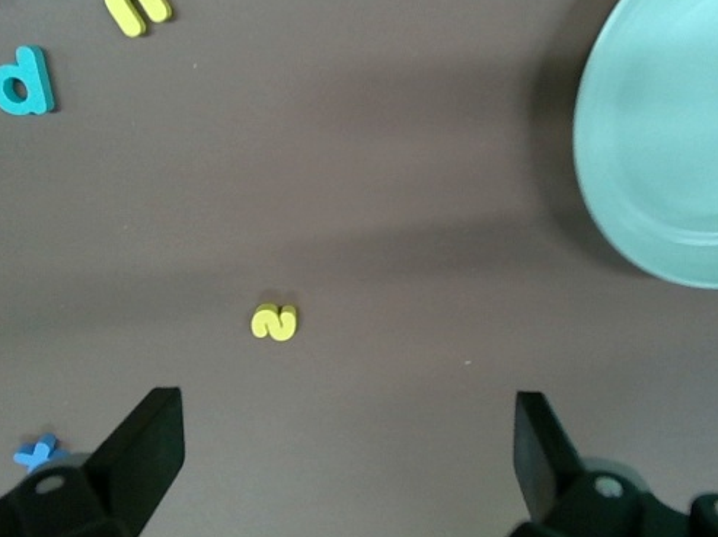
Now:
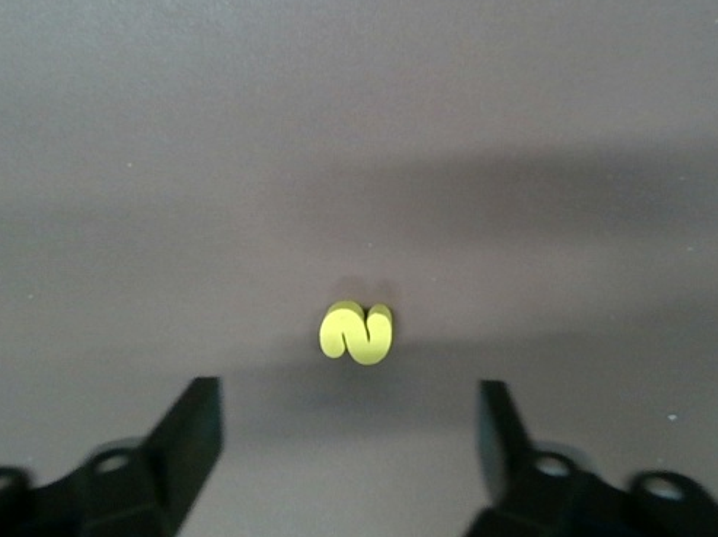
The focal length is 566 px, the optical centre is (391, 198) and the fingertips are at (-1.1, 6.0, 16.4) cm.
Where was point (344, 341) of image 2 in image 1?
[266, 328]
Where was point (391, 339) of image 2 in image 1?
[295, 325]
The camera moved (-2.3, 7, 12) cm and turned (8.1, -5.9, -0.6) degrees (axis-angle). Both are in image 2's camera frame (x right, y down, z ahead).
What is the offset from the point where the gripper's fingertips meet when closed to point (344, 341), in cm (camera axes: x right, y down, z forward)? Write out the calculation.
In image 1: (266, 328)
Lens distortion: small
Corrected for the turn = (266, 328) rotated by (-8.1, 5.9, 0.6) degrees = (320, 411)
Parallax in y = 411 - 341 = 70 px
Pixels from centre = 411 - 198 = 213 px
Depth = (focal length * move down - pixels from centre * move ahead) / parallax = (566 * 7 - 213 * 12) / 70 = (3962 - 2556) / 70 = 1406 / 70 = 20.1 cm
Right of the camera = (x - centre x) * depth / focal length = (344 - 391) * 20.1 / 566 = -1.7 cm
Down from the camera = (y - centre y) * depth / focal length = (341 - 198) * 20.1 / 566 = 5.1 cm
From the fingertips = (right, down, depth) - fingertips = (-1.7, 5.1, 20.1) - (-1.1, 6.0, 16.4) = (-0.6, -0.9, 3.7) cm
Would closing now pinch that exact spot? no
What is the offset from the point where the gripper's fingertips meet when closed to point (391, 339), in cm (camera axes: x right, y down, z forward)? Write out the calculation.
In image 1: (295, 325)
Lens distortion: small
Corrected for the turn = (295, 325) rotated by (-8.1, 5.9, 0.6) degrees = (350, 410)
Parallax in y = 410 - 339 = 71 px
Pixels from centre = 410 - 198 = 212 px
Depth = (focal length * move down - pixels from centre * move ahead) / parallax = (566 * 7 - 212 * 12) / 71 = (3962 - 2544) / 71 = 1418 / 71 = 20.0 cm
Right of the camera = (x - centre x) * depth / focal length = (391 - 391) * 20.0 / 566 = 0.0 cm
Down from the camera = (y - centre y) * depth / focal length = (339 - 198) * 20.0 / 566 = 5.0 cm
From the fingertips = (right, down, depth) - fingertips = (0.0, 5.0, 20.0) - (-1.1, 6.0, 16.4) = (1.1, -1.0, 3.6) cm
Would closing now pinch that exact spot? no
